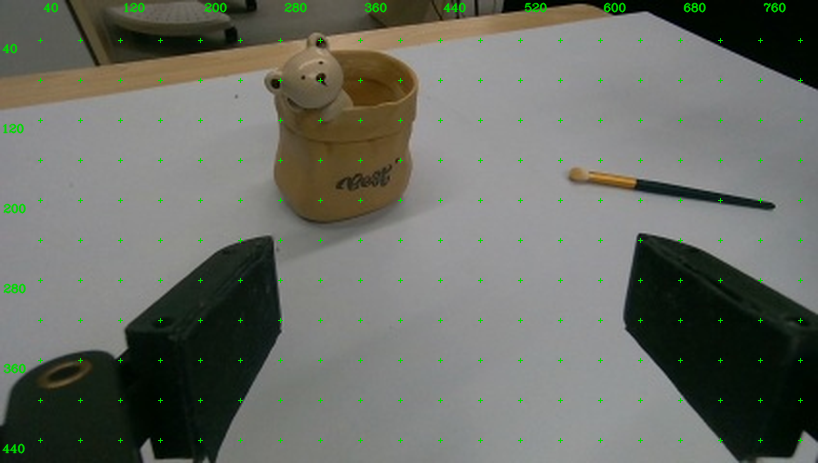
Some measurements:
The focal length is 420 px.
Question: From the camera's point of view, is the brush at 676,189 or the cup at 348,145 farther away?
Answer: brush

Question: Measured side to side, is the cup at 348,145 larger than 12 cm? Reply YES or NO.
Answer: NO

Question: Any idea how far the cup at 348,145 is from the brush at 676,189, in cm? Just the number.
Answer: 24.8

